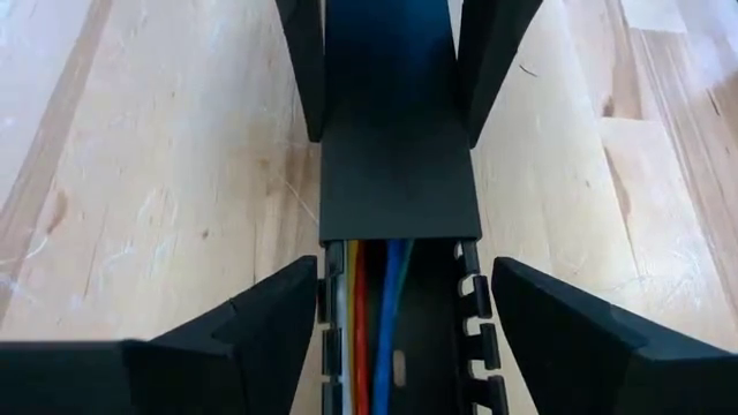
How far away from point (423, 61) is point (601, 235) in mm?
125

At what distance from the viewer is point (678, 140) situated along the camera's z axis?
0.219 metres

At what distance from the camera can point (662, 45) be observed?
252 millimetres

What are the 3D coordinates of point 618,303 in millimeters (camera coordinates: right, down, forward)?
(114, 43, 170)

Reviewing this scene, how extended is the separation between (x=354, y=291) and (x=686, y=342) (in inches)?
3.50

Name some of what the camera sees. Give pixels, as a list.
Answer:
- cables [360, 311]

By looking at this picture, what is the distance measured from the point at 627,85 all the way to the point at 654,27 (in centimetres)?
6.5

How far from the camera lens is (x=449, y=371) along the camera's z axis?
0.130 m

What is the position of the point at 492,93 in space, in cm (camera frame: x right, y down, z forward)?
(4.2, -4.0, 12.8)

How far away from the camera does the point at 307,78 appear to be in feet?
0.405

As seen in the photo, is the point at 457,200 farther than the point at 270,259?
No

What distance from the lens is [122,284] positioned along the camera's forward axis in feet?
0.466

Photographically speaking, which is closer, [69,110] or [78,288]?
[78,288]

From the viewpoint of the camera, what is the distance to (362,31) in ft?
0.479

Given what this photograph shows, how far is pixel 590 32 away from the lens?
249mm

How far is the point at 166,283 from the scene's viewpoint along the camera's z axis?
14.5 cm

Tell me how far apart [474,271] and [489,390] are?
35mm

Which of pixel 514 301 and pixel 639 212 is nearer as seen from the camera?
pixel 514 301
